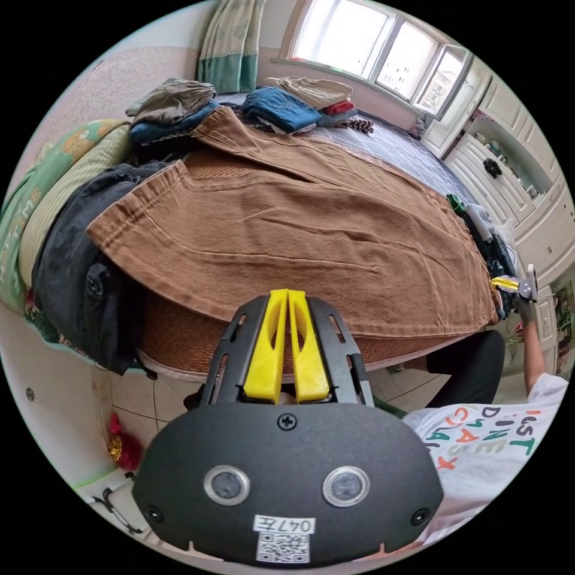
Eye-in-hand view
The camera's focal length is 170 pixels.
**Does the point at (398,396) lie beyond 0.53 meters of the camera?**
Yes

